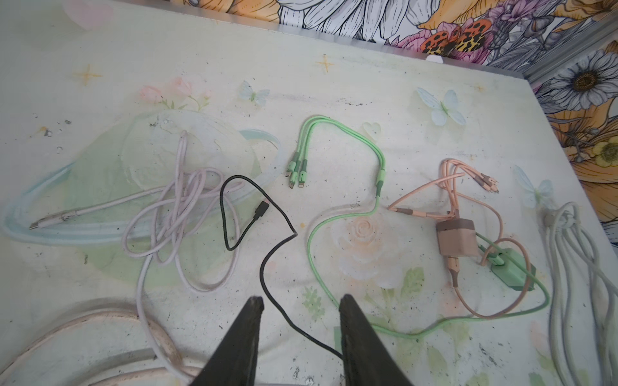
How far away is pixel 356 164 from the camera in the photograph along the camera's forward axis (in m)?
0.327

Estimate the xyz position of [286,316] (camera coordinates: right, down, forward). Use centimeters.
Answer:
(-1.6, 13.3, 23.6)

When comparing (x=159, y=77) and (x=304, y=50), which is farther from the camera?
(x=304, y=50)

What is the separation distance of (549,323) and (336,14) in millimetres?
588

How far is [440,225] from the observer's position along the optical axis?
323 mm

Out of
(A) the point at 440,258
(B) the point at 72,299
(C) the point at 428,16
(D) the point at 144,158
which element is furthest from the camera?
(C) the point at 428,16

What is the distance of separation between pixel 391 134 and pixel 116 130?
1.258ft

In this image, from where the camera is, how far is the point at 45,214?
8.17 inches

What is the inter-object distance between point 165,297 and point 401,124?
1.335ft

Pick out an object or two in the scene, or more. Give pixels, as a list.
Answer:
- black cable [262, 272]

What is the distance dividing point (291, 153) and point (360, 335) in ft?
0.819

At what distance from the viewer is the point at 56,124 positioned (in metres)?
0.234

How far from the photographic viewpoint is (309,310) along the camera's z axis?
24.4cm

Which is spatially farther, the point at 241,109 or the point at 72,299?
the point at 241,109

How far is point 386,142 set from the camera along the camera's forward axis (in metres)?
0.359

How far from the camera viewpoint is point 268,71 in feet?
1.106

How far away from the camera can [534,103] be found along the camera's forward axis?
53.6 centimetres

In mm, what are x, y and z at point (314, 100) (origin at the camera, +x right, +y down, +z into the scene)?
(22, -127, 344)
